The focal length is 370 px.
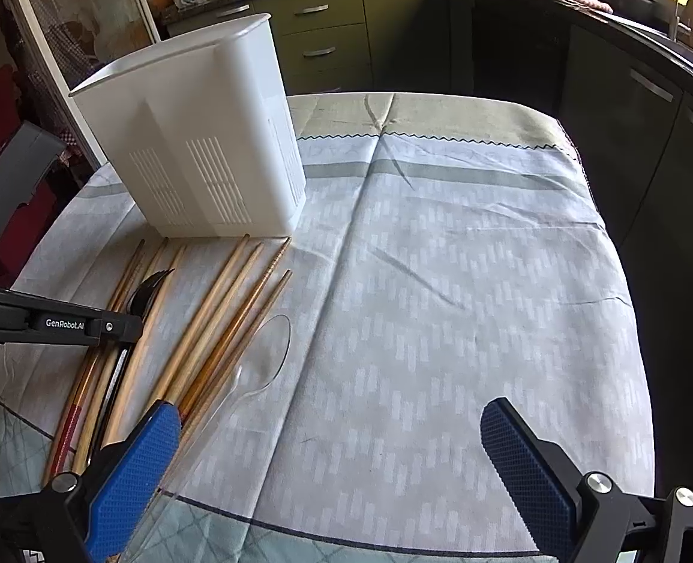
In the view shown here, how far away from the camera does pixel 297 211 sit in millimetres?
281

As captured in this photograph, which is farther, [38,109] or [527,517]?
[38,109]

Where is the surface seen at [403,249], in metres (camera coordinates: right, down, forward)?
(0.040, -0.023, 0.258)

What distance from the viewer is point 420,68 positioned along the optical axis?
5.217 ft

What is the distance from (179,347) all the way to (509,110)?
0.426 metres

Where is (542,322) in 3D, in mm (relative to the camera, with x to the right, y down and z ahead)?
(124, 24, 210)

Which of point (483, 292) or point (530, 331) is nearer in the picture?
point (530, 331)

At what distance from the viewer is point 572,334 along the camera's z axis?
0.201 meters

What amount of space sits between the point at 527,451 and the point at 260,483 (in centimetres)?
14.4

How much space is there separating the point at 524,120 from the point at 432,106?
109 mm

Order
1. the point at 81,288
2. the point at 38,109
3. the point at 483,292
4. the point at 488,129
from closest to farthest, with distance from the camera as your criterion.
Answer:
1. the point at 483,292
2. the point at 81,288
3. the point at 488,129
4. the point at 38,109

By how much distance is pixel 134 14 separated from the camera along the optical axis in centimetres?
99.3

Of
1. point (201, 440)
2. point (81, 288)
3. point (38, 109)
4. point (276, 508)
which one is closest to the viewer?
point (276, 508)

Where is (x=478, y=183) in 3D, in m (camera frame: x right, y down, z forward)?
(0.113, -0.084, 0.296)

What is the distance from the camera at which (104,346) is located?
0.234 metres

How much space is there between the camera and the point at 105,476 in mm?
64

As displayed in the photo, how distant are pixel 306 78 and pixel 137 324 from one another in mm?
1697

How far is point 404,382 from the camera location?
198mm

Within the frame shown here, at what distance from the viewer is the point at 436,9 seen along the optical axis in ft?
4.350

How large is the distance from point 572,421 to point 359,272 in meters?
0.166

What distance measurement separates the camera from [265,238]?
0.282 m

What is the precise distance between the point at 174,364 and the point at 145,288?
76 millimetres

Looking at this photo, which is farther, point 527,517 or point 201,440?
point 201,440
